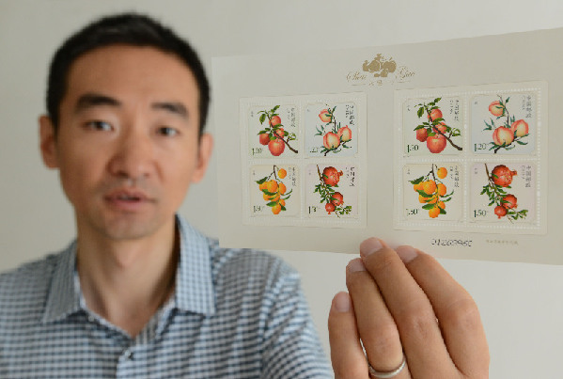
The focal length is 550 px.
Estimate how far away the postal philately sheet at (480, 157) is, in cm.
27.4
